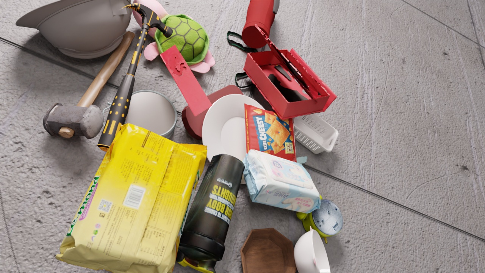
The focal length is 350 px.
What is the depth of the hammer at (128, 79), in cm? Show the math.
Opposite edges: (134, 2), (106, 151)
True size across the view ≈ 30.4 cm
Size in pixels = sqrt((134 - 106)^2 + (151 - 2)^2) = 152 px
Distance = focal length * true size / size in pixels = 350 * 30.4 / 152 = 70.0 cm
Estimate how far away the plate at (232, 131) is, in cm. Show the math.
Opposite edges: (241, 94), (241, 161)
True size across the view ≈ 15.5 cm
Size in pixels = 161 - 94 = 67 px
Distance = focal length * true size / size in pixels = 350 * 15.5 / 67 = 81.0 cm
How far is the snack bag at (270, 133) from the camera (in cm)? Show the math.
Opposite edges: (245, 104), (296, 161)
True size across the view ≈ 18.2 cm
Size in pixels = sqrt((296 - 245)^2 + (161 - 104)^2) = 76 px
Distance = focal length * true size / size in pixels = 350 * 18.2 / 76 = 83.8 cm
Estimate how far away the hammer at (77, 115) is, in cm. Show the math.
Opposite edges: (43, 126), (134, 34)
True size across the view ≈ 27.4 cm
Size in pixels = sqrt((134 - 43)^2 + (126 - 34)^2) = 129 px
Distance = focal length * true size / size in pixels = 350 * 27.4 / 129 = 74.3 cm
